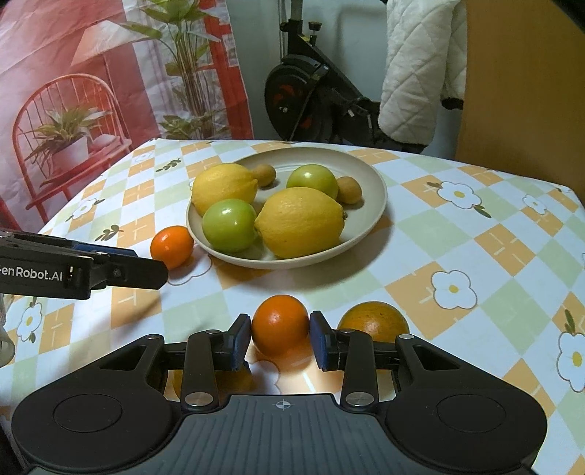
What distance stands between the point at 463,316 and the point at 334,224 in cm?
11.9

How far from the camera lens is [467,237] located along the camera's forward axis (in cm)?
21.3

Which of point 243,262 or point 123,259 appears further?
point 243,262

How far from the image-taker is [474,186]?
0.879 ft

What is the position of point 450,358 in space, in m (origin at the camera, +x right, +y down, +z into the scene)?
(0.052, 0.032, 0.067)

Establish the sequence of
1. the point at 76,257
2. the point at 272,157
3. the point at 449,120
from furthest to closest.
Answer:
the point at 449,120, the point at 272,157, the point at 76,257

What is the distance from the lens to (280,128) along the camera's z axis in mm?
1314

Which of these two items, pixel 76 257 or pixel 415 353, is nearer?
pixel 415 353

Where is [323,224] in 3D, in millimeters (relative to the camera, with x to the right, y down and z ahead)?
(30, -21, 190)

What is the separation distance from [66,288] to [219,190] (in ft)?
0.540

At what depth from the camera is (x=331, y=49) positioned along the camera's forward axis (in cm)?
107.2

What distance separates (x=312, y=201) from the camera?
0.192m

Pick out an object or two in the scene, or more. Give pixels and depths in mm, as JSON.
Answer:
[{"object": "small orange", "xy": [279, 325], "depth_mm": 136}]

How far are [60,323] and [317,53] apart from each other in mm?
1167

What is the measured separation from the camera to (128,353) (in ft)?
0.247

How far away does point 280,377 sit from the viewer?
159mm

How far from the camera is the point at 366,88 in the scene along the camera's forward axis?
1096 millimetres

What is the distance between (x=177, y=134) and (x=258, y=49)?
29.43 inches
